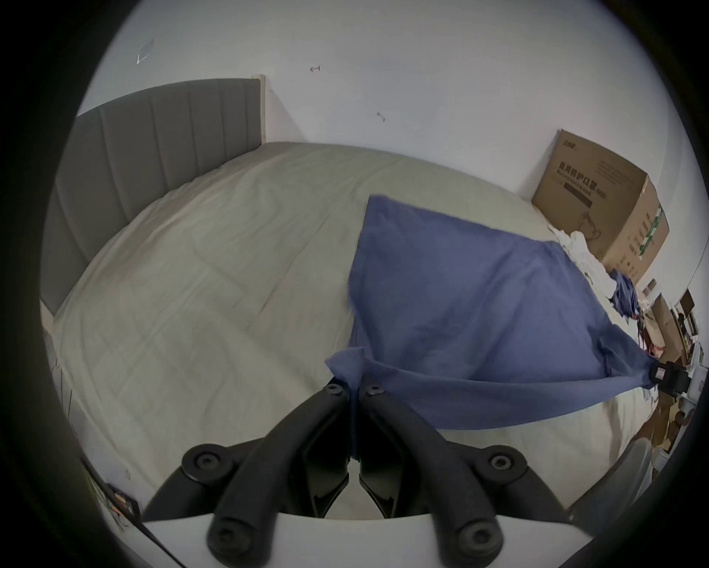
The depth at the surface at (179, 286) is 22 centimeters.
The surface at (287, 236) is at a depth of 31 centimeters.
The depth at the surface at (313, 315) is 22 centimeters.
